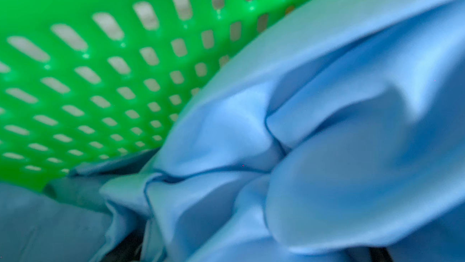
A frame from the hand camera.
Report the horizontal and vertical correction that brings the gripper in line with the bright green plastic basket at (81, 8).
left 0.039 meters, then up 0.082 meters
